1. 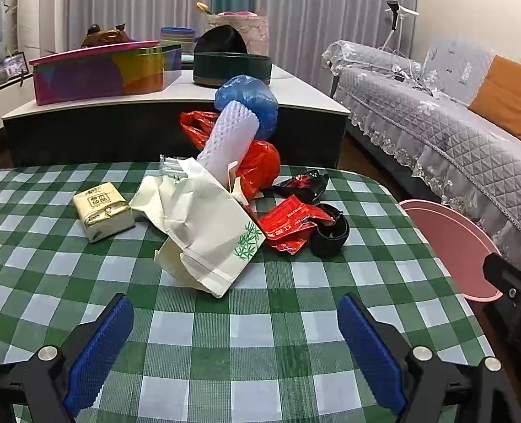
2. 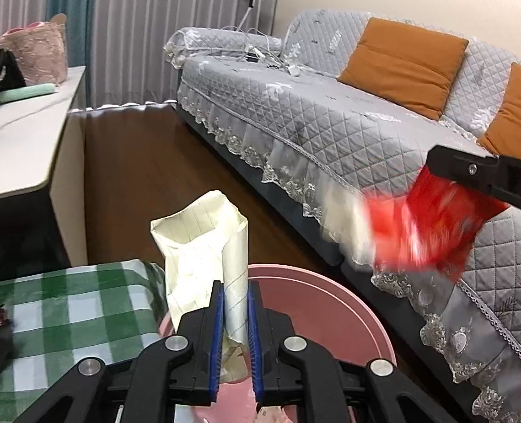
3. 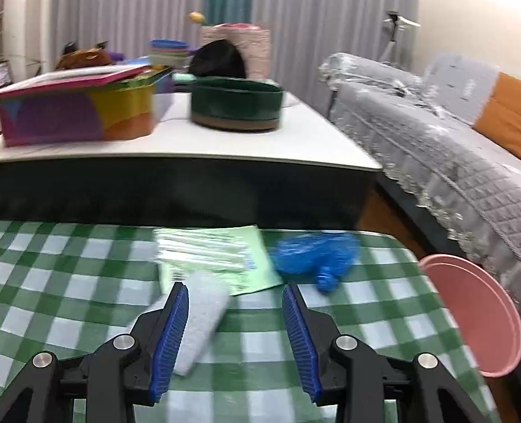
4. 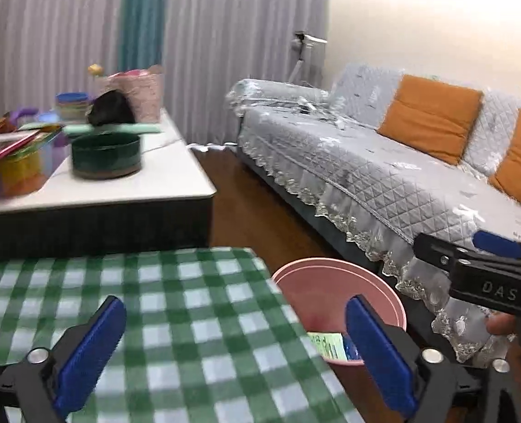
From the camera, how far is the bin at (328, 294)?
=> Approximately 55.7cm.
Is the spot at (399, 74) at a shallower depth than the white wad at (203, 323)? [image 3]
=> No.
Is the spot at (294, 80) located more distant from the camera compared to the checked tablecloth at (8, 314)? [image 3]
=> Yes.
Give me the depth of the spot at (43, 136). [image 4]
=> The camera is 39.3cm from the spot at (43, 136).
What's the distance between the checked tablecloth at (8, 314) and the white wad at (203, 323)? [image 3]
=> Best guess: 20.6cm.
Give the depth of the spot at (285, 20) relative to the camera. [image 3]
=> That's 178.0cm.
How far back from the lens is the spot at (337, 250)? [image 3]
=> Its depth is about 28.7cm.
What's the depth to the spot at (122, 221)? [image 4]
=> Close to 38.5cm.
